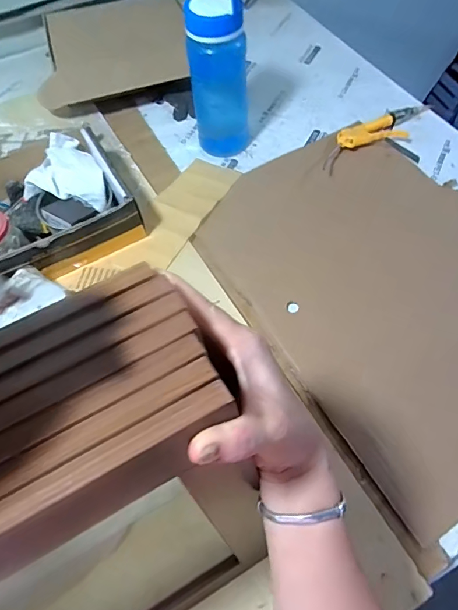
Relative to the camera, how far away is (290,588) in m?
0.292

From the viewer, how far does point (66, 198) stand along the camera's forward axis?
2.356ft

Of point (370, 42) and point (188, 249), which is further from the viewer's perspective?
point (370, 42)

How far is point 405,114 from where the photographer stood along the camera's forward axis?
0.860 m

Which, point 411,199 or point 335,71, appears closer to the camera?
point 411,199

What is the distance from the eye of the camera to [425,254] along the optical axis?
0.688 m

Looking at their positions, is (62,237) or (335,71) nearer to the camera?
(62,237)

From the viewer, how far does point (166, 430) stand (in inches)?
8.10

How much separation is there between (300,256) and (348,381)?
0.244 metres

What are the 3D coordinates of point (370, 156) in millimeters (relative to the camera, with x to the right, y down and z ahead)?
(272, -285, 803)

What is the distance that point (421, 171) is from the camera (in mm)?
789

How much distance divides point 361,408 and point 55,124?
83.5 centimetres

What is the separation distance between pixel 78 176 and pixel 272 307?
0.405 meters

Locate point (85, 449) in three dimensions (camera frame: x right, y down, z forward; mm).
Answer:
(-70, 71, 204)

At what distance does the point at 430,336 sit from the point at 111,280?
1.729 ft

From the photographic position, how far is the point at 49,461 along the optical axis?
20.2 centimetres

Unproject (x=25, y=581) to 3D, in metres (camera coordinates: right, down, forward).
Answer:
(-0.222, 0.302, 0.455)

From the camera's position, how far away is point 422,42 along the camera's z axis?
1270mm

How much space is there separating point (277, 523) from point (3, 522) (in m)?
0.182

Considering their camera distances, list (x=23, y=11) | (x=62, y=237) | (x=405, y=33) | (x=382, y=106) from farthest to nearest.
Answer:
1. (x=405, y=33)
2. (x=23, y=11)
3. (x=382, y=106)
4. (x=62, y=237)

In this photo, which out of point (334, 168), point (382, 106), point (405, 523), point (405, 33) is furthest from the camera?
point (405, 33)

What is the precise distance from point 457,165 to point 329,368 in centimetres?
51.7

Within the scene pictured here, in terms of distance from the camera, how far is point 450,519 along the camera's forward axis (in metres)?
0.495
